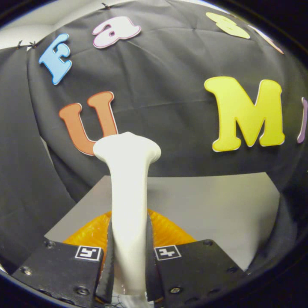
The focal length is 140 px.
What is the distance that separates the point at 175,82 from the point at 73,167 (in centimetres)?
63.1

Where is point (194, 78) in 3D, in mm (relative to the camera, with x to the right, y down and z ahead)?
(161, -309, 415)

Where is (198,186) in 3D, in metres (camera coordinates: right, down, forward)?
(0.105, 0.083, 0.303)

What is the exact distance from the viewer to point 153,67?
407 mm

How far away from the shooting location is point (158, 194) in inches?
11.59

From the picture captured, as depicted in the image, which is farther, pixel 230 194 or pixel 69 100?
pixel 69 100

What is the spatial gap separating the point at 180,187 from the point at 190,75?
430 mm

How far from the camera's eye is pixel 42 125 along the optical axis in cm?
49.6

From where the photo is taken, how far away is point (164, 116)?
19.34 inches

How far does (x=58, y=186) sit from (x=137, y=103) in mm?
623

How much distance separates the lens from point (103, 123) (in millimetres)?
521

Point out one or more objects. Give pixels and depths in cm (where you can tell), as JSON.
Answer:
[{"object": "white ceiling", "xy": [33, 29]}, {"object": "white garment steamer", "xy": [127, 192]}, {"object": "pale grey flat tabletop", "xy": [217, 205], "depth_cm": 23.0}]

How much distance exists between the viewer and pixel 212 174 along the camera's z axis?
0.55 m

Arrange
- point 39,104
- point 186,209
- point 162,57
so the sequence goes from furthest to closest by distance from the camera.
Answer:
point 39,104 → point 162,57 → point 186,209

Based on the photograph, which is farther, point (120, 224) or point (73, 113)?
point (73, 113)

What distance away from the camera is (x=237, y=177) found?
306 millimetres

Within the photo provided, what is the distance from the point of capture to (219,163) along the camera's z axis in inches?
20.65

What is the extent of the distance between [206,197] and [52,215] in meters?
0.74
